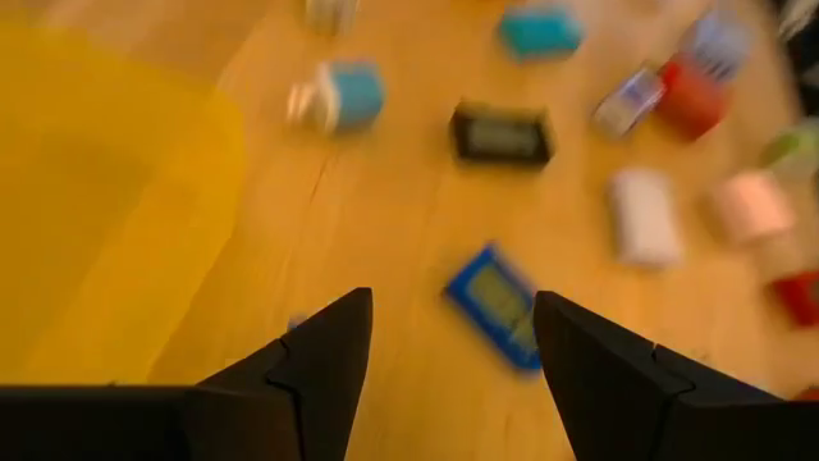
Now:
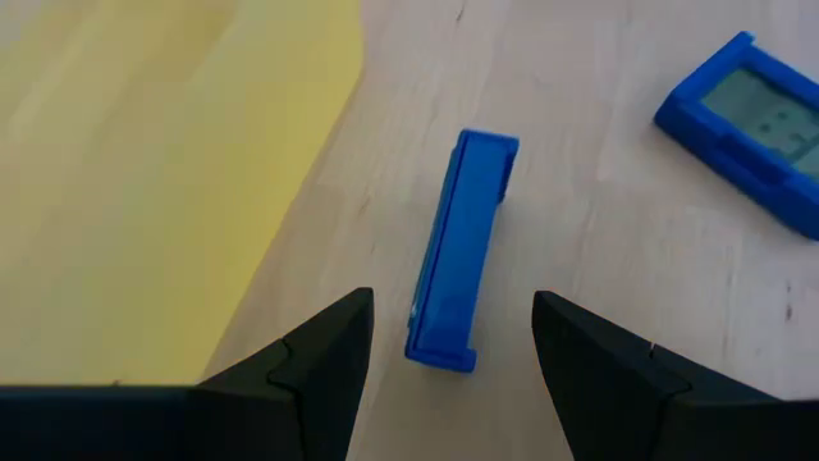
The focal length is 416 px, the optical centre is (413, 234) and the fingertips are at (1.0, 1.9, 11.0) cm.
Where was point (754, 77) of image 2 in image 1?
[496, 271]
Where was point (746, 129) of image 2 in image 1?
[491, 306]
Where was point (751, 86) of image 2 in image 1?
[495, 277]
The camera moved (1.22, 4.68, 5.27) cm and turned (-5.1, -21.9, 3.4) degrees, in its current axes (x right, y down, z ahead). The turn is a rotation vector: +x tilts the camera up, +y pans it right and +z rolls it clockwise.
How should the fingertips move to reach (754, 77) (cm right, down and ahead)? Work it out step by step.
In image 1: (496, 271)
Lens distortion: small
With the camera's turn undone = (496, 271) rotated by (5.1, 21.9, -3.4) degrees = (686, 225)
Parallax in y = 225 - 77 = 148 px
Pixels from centre = 225 - 234 = -9 px
Depth = (focal length * move down - pixels from centre * move ahead) / parallax = (416 * 4.68 - (-9) * 5.27) / 148 = (1946.88 - (-47.43)) / 148 = 1994.31 / 148 = 13.5 cm
Right of the camera ~ 11.2 cm
Down from the camera ~ -5.2 cm
Offset = (right, down, depth) - fingertips = (11.2, -5.2, 13.5) - (1.0, 1.9, 11.0) = (10.2, -7.1, 2.5) cm
If I closed now, would that point be between the fingertips? no
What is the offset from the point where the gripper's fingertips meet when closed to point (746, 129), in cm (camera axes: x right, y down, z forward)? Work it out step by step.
In image 1: (491, 306)
Lens distortion: small
With the camera's turn undone = (491, 306) rotated by (5.1, 21.9, -3.4) degrees = (680, 266)
Parallax in y = 266 - 129 = 137 px
Pixels from centre = 266 - 234 = 32 px
Depth = (focal length * move down - pixels from centre * move ahead) / parallax = (416 * 4.68 - 32 * 5.27) / 137 = (1946.88 - 168.64) / 137 = 1778.24 / 137 = 13.0 cm
Right of the camera ~ 10.6 cm
Down from the camera ~ -3.3 cm
Offset = (right, down, depth) - fingertips = (10.6, -3.3, 13.0) - (1.0, 1.9, 11.0) = (9.6, -5.2, 2.0) cm
If I closed now, would that point be between the fingertips? no
